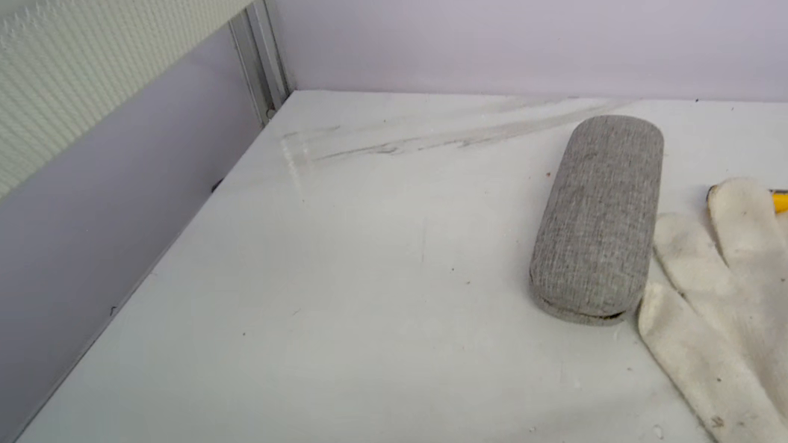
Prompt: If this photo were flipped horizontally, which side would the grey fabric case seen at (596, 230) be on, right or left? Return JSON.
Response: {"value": "left"}

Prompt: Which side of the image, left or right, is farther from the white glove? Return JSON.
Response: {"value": "left"}

